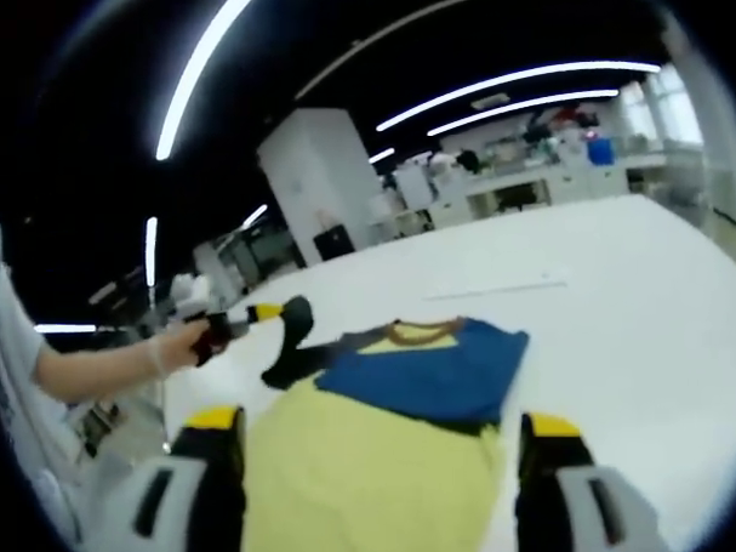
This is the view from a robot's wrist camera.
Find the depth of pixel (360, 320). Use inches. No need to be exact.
22
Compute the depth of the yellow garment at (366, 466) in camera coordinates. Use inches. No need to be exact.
8
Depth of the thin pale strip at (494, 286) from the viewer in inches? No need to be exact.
17
